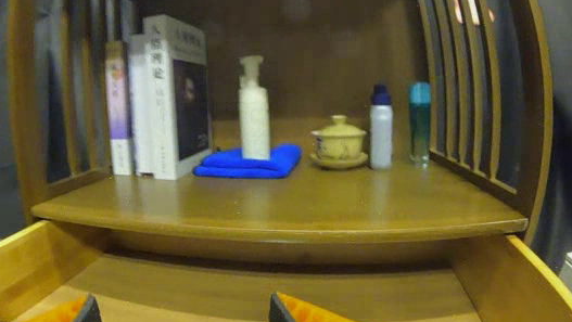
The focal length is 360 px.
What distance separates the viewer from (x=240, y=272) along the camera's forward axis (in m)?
0.397

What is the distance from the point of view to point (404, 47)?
582 millimetres

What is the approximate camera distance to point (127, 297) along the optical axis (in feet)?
1.057

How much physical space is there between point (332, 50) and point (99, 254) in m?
0.520

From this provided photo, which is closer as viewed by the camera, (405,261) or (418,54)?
(405,261)

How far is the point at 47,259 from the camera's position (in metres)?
0.309

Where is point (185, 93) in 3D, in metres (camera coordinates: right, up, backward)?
(-0.143, 0.113, -0.491)

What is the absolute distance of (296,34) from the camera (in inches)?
23.13

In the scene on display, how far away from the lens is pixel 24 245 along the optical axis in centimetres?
27.9

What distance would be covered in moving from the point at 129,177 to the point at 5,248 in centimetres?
23.3

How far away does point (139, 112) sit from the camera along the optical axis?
46.5cm

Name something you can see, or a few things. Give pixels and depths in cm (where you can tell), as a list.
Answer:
- countertop stand books (163,99): 44.7 cm
- lidded tea cup (340,143): 49.8 cm
- white pump bottle (254,108): 51.3 cm
- wooden drawer (521,294)
- folded blue cloth (251,164): 48.0 cm

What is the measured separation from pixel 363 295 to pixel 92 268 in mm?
320

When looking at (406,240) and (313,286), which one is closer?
(406,240)

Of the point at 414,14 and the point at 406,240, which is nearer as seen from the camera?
the point at 406,240

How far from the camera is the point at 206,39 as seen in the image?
59.1cm

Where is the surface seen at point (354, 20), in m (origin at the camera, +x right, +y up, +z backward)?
(0.135, 0.277, -0.578)

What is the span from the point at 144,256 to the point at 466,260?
1.306 ft
